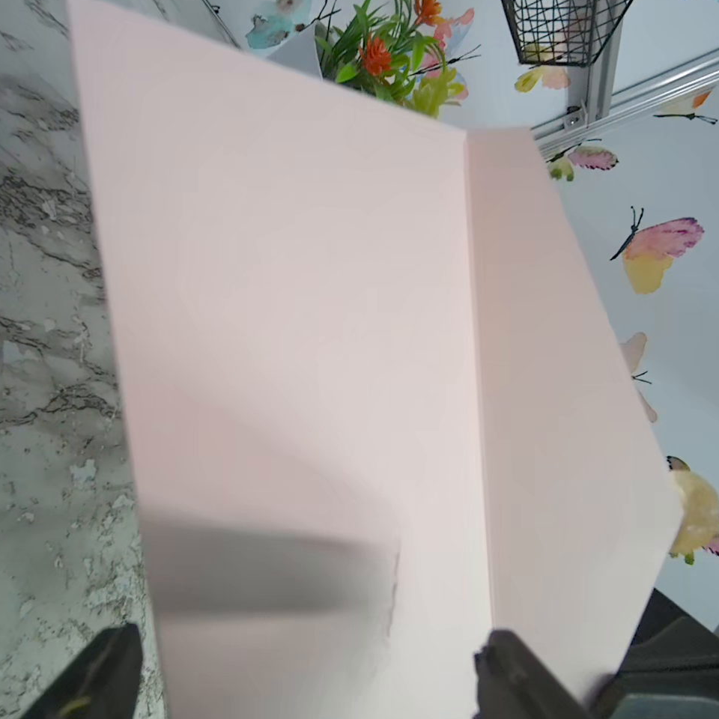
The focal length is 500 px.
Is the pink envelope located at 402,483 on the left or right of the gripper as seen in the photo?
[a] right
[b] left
a
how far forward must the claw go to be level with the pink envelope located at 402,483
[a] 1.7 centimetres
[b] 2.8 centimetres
b
